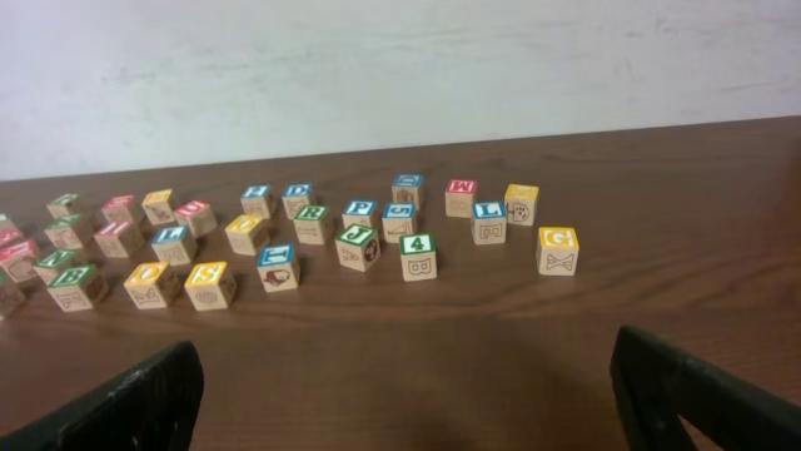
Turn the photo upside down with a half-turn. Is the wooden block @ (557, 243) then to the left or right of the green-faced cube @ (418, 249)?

left

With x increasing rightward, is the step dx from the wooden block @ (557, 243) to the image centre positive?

no

